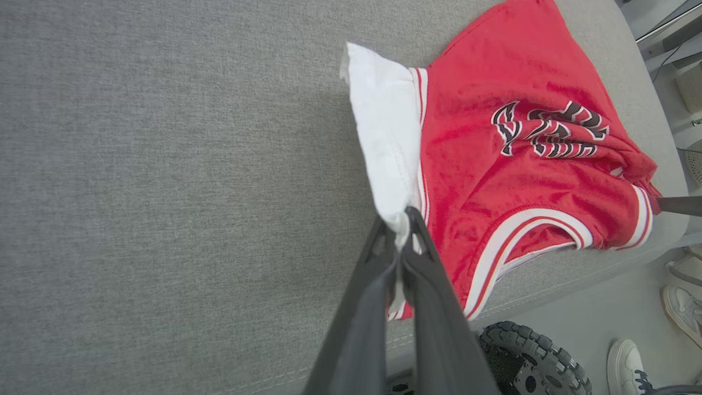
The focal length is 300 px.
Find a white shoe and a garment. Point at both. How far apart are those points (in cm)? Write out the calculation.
White shoe: at (627, 379), depth ≈ 78.5 cm
Garment: at (534, 174), depth ≈ 25.9 cm
Offset across the image ≈ 74.3 cm
Depth offset = 78.5 − 25.9 = 52.6 cm
Total distance = √(offset across the image² + depth offset²) = √(74.3² + 52.6²) = 91.0 cm
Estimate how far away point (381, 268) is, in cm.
7.6
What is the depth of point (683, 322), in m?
1.013
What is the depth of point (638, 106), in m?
0.448
